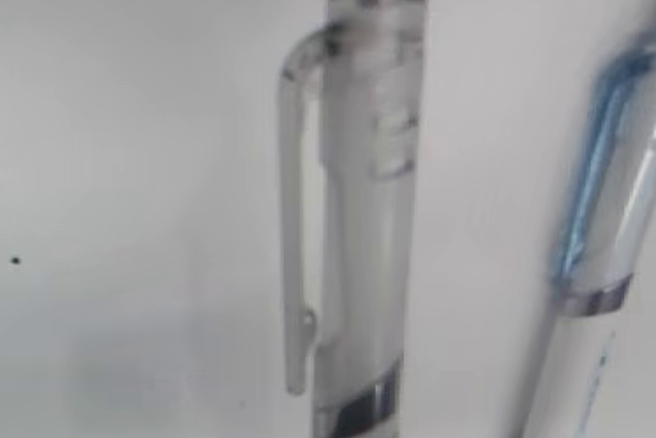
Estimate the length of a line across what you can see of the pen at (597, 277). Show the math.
True size ≈ 1.4 cm
Opposite edges: (558, 264), (628, 287)
Size in pixels = √((628 − 558)² + (287 − 264)²) = 74 px
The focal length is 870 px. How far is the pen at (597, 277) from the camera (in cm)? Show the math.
Depth = focal length × true size / size in pixels = 870 × 1.4 / 74 = 16.5 cm
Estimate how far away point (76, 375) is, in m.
0.164
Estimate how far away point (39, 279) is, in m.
0.157
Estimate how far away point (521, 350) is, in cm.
17.7
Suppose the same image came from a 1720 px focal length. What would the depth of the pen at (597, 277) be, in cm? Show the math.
Depth = focal length × true size / size in pixels = 1720 × 1.4 / 74 = 32.5 cm
